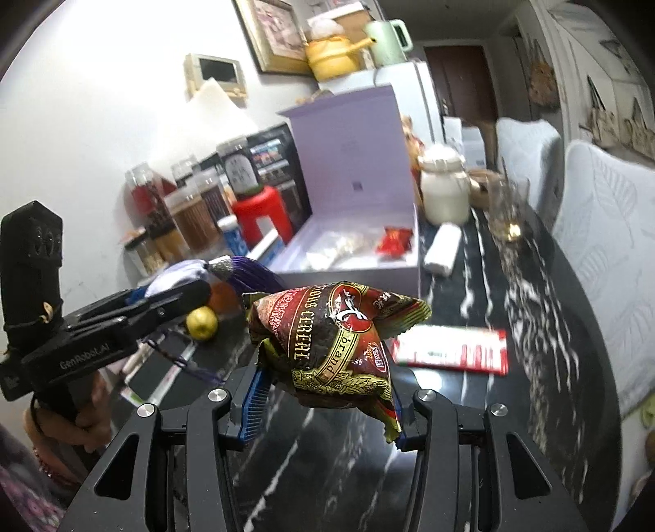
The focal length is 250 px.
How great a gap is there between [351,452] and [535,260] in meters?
0.398

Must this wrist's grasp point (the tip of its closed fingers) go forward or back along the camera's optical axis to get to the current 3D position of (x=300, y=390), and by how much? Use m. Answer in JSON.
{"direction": "back", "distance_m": 0.046}

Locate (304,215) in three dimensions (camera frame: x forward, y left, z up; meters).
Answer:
(0.578, 0.041, 0.150)

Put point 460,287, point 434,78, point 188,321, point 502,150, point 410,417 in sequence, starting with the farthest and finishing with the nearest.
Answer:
point 434,78 → point 502,150 → point 188,321 → point 460,287 → point 410,417

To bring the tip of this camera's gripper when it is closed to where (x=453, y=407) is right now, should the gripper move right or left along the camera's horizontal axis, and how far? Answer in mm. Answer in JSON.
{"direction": "right", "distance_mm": 39}

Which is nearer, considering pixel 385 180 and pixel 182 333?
pixel 182 333

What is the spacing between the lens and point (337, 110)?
414mm

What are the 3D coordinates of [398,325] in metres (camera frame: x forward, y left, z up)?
(0.115, -0.037, -0.022)

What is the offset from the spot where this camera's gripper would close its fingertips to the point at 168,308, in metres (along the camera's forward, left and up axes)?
(0.001, 0.093, 0.019)

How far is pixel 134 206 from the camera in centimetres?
39.7

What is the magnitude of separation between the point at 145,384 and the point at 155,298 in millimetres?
320

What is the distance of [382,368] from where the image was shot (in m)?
0.078

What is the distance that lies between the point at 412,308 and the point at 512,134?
92.9 cm

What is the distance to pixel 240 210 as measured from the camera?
0.433 metres

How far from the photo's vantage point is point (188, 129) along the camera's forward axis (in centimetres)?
47.5

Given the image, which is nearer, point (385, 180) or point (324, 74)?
point (385, 180)

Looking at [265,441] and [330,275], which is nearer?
[265,441]

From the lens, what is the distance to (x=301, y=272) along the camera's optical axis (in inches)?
14.41

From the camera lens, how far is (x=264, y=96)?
2.422 ft

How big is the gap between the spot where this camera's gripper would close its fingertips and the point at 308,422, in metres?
0.154

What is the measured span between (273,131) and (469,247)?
1.541 ft

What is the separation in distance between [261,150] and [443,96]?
147.49 inches

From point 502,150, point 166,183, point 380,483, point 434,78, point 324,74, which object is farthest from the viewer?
point 434,78

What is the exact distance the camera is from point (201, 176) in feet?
1.184

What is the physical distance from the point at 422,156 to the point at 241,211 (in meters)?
0.363

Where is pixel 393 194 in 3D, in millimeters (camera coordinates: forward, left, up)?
(468, -142, 169)

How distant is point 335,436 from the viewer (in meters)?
0.213
